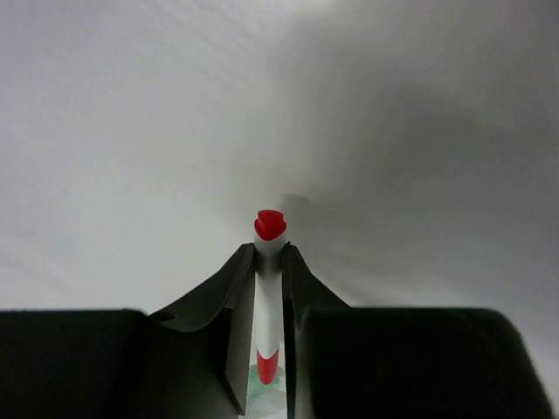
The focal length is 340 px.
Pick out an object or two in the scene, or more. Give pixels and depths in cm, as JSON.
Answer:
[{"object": "red-capped pen", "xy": [268, 305], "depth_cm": 16.2}]

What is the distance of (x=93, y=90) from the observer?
0.452 feet

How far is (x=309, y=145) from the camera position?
131 mm

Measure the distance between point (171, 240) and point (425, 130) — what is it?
0.456 feet

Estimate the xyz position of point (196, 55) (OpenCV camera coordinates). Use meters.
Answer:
(-0.030, -0.054, 0.119)

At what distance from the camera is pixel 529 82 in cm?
10.1

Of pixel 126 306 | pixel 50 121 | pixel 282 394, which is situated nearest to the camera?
pixel 50 121

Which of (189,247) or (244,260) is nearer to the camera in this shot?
(244,260)

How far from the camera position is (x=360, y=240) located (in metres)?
0.157

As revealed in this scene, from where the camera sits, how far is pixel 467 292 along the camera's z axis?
16.2 centimetres

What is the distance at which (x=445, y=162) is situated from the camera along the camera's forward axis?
0.123 metres

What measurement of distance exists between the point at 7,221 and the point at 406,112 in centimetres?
24.3

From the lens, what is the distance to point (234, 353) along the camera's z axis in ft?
0.280

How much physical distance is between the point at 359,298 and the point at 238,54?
13.3 centimetres

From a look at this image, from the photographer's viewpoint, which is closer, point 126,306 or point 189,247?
point 189,247

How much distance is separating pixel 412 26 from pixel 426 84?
1.8cm

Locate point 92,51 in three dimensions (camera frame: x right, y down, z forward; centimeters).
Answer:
(-7.1, -6.0, 12.7)

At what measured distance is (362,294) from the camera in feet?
0.593
